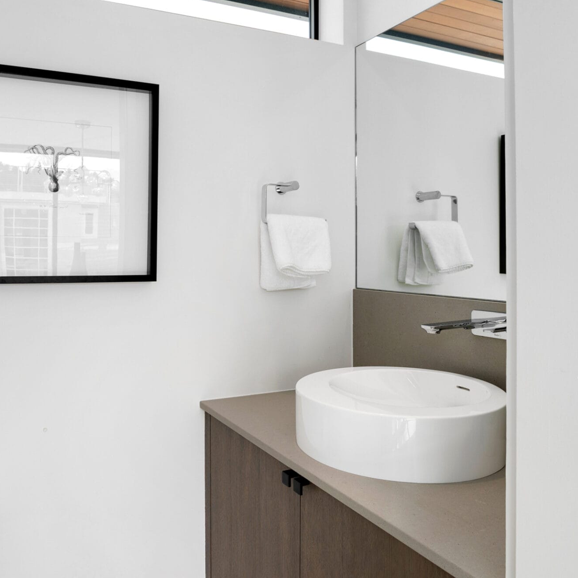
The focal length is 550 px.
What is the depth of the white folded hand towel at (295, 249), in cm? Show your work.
Edge pixels: (271, 246), (330, 246)
True size ~ 17.2 cm
Size in pixels = 330 - 271 = 59 px
Distance = focal length * true size / size in pixels = 550 * 17.2 / 59 = 160.3 cm
